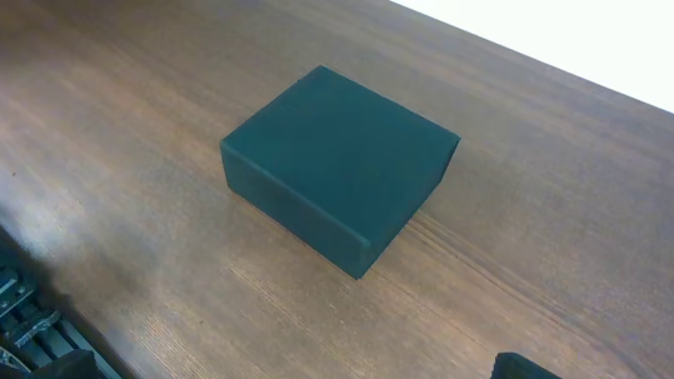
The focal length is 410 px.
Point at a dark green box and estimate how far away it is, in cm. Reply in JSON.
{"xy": [338, 158], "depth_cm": 43.7}
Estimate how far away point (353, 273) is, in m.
0.446
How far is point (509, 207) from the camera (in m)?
0.504
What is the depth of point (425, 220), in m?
0.494
